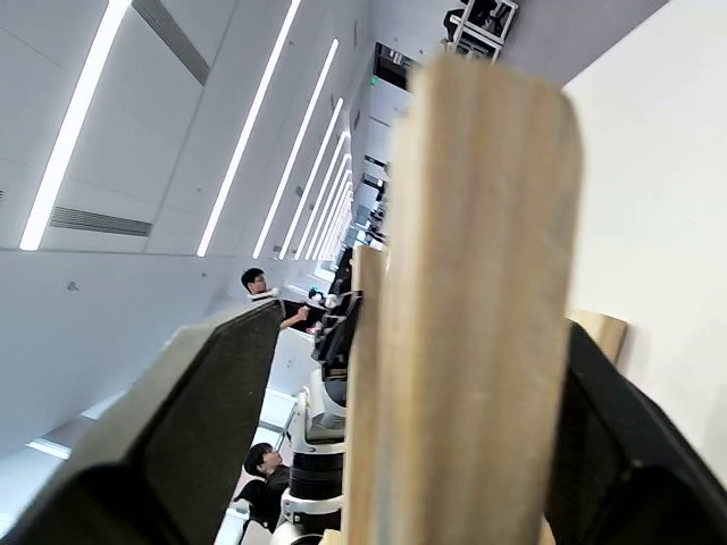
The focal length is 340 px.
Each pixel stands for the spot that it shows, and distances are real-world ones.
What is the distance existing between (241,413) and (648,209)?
311 millimetres

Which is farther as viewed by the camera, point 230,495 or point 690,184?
point 690,184

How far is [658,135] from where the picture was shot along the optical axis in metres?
0.277

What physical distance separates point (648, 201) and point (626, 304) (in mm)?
85

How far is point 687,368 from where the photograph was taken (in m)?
0.185

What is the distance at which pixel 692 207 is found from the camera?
22.4 centimetres

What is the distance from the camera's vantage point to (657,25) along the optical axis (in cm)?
32.5

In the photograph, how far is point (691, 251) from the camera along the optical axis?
21.3 centimetres

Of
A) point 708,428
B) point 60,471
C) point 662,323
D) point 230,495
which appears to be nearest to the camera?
point 60,471

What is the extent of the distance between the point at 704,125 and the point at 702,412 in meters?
0.200

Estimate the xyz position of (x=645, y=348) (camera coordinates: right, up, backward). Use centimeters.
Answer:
(17.0, -3.7, -21.9)

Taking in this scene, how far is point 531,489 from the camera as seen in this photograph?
0.200 ft

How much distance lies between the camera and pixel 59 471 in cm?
4.7

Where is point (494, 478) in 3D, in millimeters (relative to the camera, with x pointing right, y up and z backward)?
(20, -33, -60)

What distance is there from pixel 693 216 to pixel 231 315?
0.281 meters

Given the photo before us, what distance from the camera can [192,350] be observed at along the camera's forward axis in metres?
0.064

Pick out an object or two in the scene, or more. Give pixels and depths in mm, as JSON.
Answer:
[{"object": "leg", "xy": [476, 340], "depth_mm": 56}]
